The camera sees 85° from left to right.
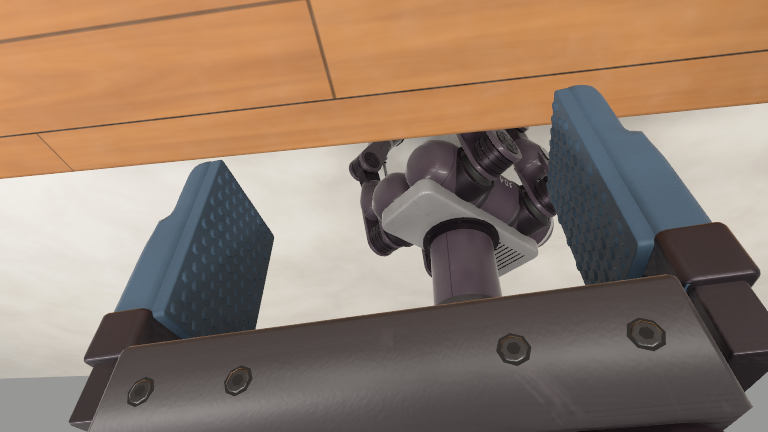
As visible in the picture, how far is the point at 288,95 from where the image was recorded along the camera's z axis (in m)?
0.547

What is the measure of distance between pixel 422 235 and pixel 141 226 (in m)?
1.622

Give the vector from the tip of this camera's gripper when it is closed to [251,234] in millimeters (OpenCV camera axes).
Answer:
(-45, 19, 2)

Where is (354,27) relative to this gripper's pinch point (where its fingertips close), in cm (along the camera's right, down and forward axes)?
(-3.6, -20.2, 34.5)

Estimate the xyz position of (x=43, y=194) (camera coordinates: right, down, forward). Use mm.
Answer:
(-1538, -97, 1887)

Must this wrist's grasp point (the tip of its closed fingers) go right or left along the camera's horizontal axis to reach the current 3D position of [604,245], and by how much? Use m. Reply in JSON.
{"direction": "right", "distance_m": 0.046}

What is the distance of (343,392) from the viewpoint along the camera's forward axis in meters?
0.062

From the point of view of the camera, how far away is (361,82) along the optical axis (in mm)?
530

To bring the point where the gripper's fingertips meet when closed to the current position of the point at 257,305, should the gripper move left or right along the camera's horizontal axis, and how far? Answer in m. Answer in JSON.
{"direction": "left", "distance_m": 0.042}

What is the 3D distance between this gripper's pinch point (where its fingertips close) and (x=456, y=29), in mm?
406

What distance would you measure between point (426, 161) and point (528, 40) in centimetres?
51.4

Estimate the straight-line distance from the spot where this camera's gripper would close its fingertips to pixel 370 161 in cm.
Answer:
116.7

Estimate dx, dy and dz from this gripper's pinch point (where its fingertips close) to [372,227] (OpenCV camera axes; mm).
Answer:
(-37, 48, 1132)

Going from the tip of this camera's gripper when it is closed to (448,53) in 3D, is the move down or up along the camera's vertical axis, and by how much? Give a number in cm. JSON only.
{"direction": "up", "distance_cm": 18.1}

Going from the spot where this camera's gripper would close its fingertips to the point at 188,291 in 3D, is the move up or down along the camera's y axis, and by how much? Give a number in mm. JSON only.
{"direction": "down", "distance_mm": 31}

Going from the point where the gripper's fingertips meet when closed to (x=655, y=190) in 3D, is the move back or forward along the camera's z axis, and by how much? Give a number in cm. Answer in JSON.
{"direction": "back", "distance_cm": 5.1}

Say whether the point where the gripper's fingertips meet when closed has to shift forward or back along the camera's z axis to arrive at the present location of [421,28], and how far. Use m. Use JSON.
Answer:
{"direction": "forward", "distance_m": 0.344}

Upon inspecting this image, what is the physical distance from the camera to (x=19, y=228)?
2.089 metres

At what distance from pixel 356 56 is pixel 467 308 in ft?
1.592

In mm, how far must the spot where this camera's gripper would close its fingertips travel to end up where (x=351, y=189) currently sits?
1702
